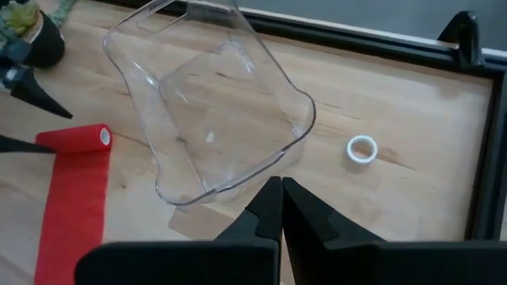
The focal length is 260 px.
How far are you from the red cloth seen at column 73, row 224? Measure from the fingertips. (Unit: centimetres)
38.8
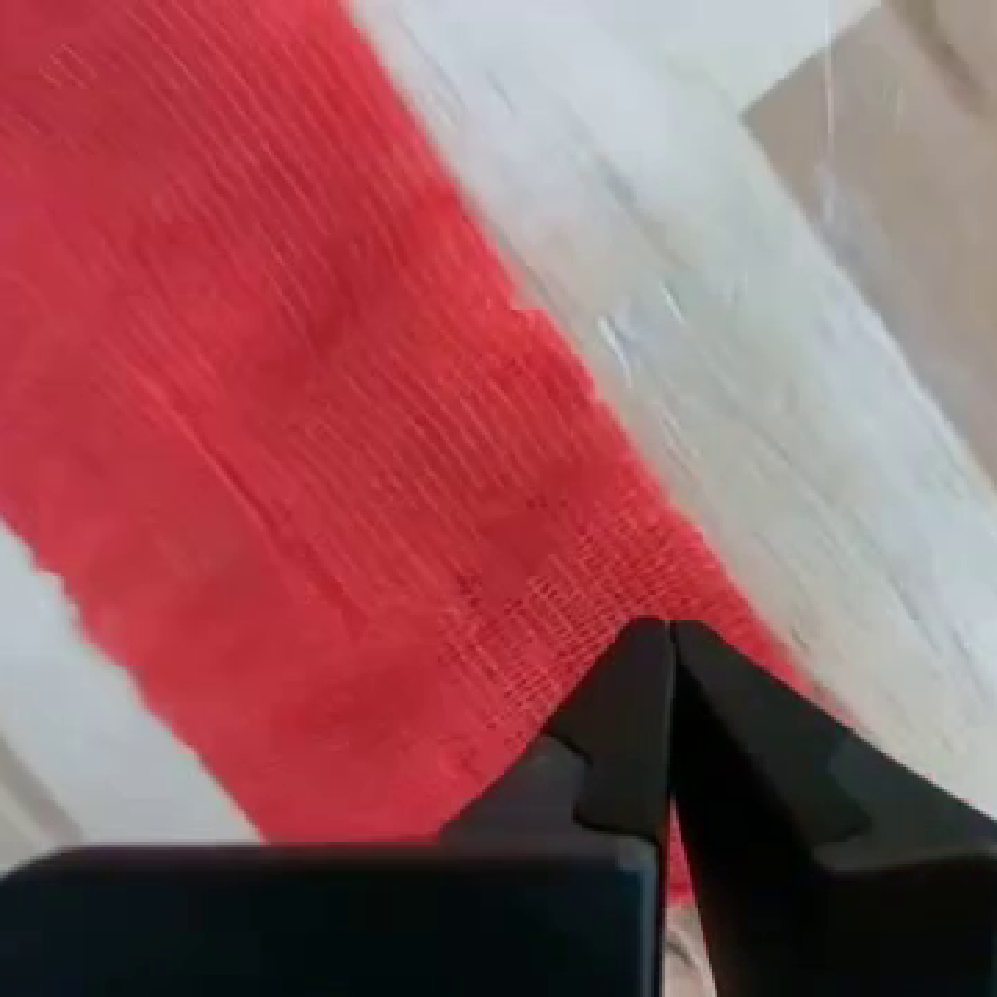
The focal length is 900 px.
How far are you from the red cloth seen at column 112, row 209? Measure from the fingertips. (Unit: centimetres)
11.2
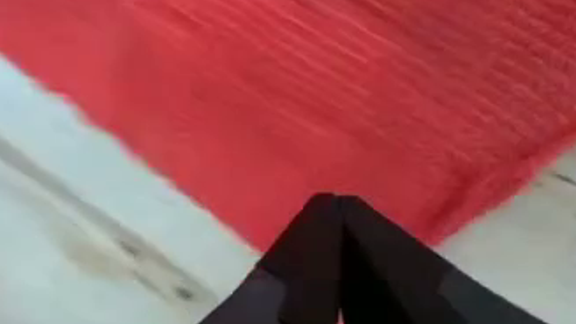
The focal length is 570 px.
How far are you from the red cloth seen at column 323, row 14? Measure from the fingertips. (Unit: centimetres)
3.9
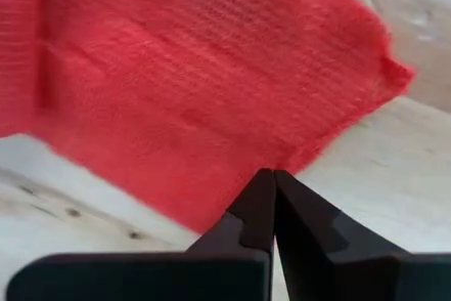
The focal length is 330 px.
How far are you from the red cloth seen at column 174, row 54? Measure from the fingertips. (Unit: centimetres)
5.2
